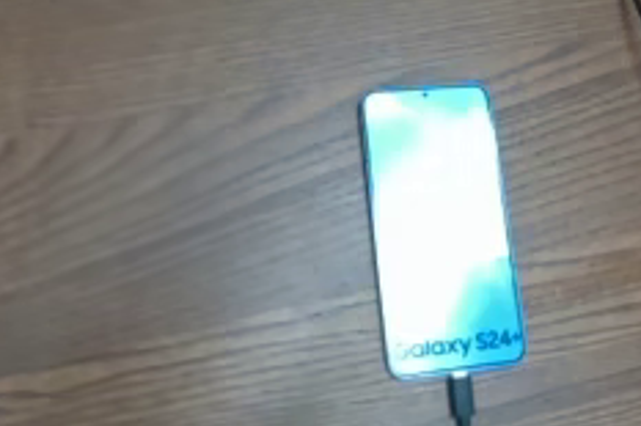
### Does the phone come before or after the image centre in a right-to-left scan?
Before

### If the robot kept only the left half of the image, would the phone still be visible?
No

